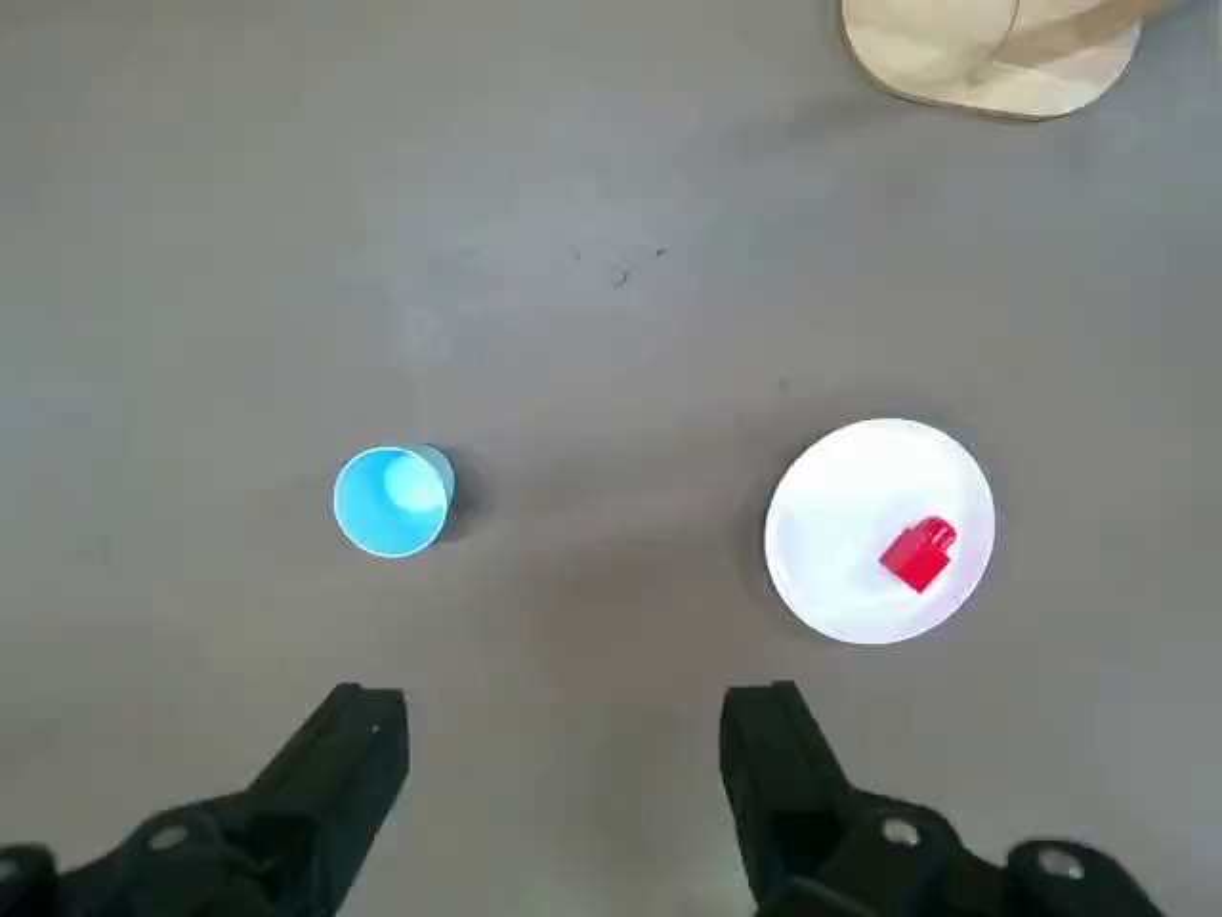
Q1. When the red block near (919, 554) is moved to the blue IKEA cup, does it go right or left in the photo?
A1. Left.

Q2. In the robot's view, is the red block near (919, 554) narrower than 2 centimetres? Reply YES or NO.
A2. NO.

